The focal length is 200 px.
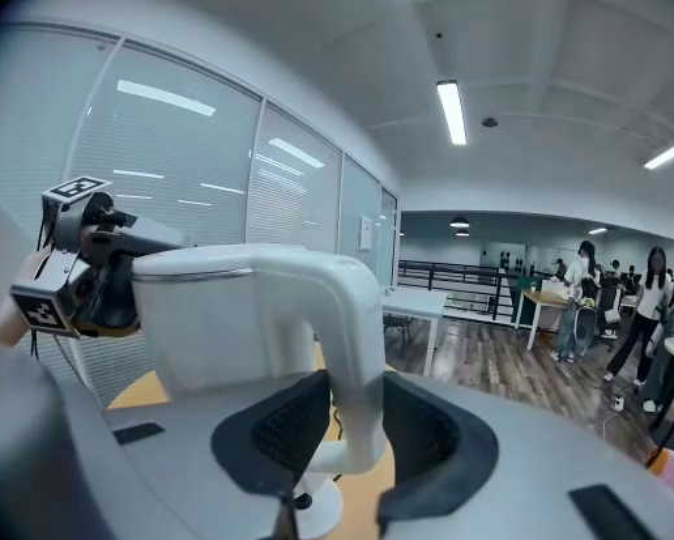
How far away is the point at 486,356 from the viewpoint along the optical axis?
183.6 centimetres

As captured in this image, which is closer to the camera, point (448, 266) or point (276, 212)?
point (276, 212)

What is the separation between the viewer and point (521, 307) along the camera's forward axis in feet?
7.91

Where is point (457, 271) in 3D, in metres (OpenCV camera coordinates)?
(2.349, 0.018, 3.414)

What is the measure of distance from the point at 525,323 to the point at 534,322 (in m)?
0.82

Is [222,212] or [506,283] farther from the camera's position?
[506,283]

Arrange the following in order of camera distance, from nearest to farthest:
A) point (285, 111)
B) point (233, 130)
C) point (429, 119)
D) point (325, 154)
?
point (233, 130)
point (285, 111)
point (325, 154)
point (429, 119)

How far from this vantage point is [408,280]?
407.2cm

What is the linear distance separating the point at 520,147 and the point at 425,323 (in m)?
3.41

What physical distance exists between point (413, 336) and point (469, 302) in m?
1.63

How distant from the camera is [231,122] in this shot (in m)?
1.08

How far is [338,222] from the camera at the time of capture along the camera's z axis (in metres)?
2.14

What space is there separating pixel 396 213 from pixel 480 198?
60.61 inches

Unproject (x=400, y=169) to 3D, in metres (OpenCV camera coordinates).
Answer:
(1.185, -1.961, 3.448)

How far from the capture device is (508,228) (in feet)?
9.73

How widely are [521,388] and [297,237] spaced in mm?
2501

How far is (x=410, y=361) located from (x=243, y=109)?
2.74 m

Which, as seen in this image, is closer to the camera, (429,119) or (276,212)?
(276,212)

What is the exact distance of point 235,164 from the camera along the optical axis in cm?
116.9

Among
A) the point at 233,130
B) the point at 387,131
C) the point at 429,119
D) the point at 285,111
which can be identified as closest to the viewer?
the point at 233,130

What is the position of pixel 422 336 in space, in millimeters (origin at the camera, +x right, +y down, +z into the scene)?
(1205, 957, 2552)

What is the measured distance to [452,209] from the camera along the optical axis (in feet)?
10.00

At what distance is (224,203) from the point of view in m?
1.16
